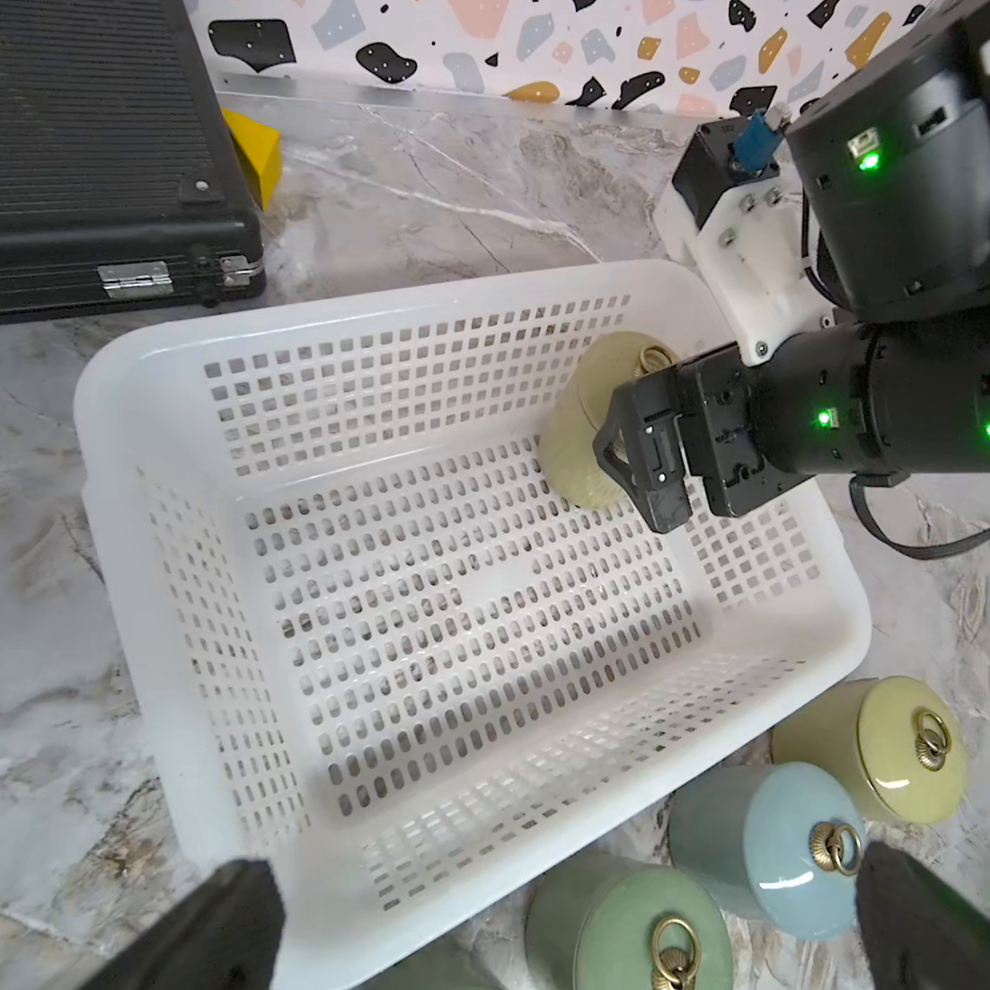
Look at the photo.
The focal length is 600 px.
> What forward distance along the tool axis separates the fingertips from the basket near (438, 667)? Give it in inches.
approx. 8.9 in
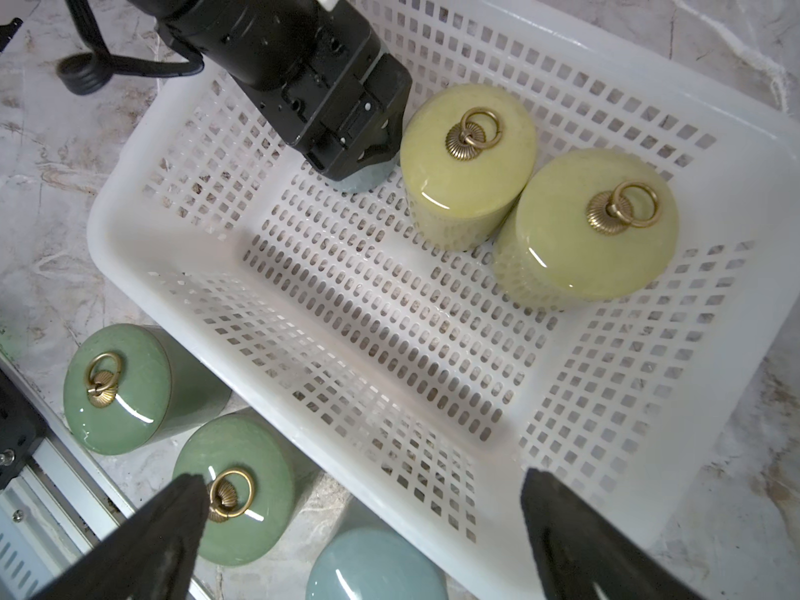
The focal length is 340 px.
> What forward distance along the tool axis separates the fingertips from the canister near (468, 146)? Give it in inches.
approx. 5.7 in
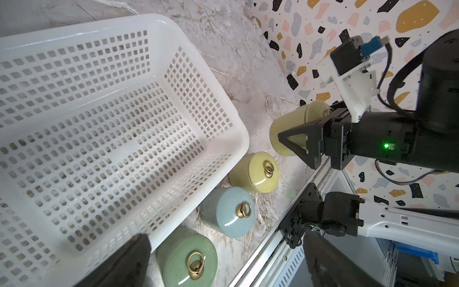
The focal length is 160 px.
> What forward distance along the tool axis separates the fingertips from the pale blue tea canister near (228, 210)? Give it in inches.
approx. 5.2 in
